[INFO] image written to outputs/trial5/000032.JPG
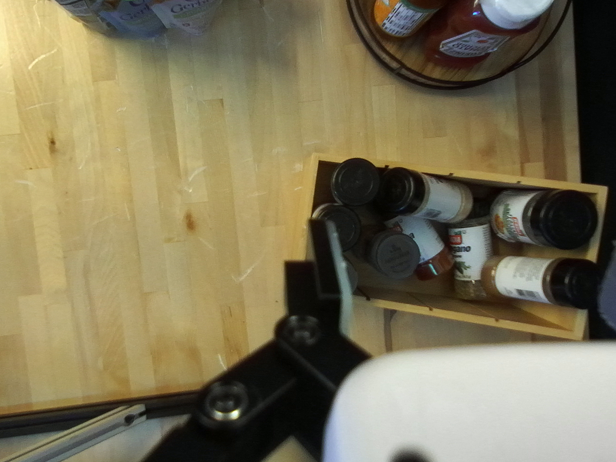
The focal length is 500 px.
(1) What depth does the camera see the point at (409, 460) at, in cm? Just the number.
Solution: 7.4
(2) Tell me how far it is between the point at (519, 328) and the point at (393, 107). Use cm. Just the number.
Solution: 27.2
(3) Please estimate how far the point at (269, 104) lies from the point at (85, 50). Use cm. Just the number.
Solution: 21.1
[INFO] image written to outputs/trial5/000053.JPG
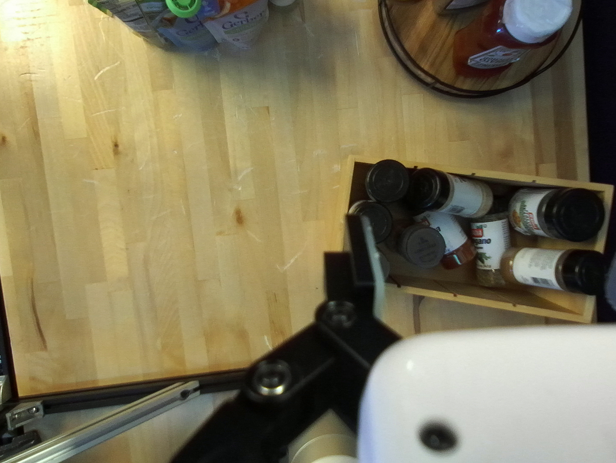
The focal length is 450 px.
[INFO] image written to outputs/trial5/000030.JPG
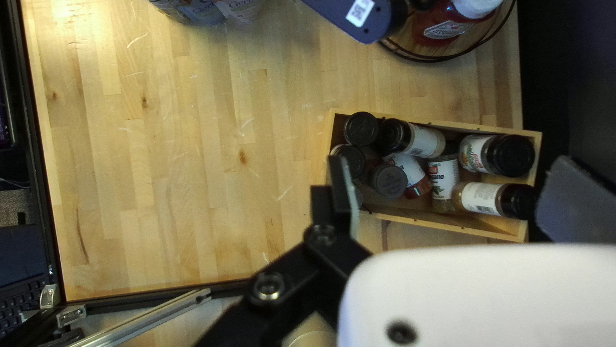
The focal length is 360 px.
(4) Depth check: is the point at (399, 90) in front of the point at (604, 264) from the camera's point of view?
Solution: No.
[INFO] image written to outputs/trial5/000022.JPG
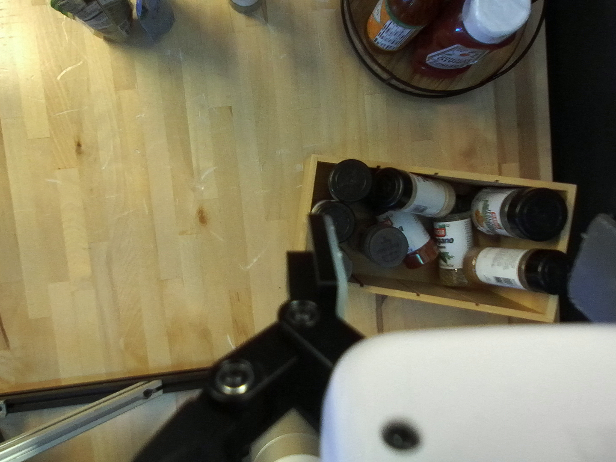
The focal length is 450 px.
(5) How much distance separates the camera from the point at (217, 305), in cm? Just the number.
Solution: 57.8
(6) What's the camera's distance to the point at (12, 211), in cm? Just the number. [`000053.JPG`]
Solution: 56.1
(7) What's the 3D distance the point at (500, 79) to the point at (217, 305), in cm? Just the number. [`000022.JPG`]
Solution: 46.7
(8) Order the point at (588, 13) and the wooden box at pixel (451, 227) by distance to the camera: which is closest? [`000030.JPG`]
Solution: wooden box at pixel (451, 227)
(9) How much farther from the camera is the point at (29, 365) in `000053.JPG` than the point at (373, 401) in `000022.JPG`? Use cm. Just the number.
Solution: 49.9
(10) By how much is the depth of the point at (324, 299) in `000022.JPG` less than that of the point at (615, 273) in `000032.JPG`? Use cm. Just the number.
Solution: 3.9
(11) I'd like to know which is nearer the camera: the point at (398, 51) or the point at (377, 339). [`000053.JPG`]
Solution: point at (377, 339)
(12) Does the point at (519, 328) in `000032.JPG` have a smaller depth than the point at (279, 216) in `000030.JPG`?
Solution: Yes.
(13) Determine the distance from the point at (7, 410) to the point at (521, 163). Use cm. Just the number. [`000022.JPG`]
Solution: 73.0
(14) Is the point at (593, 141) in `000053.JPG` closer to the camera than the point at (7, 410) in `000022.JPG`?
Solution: No.
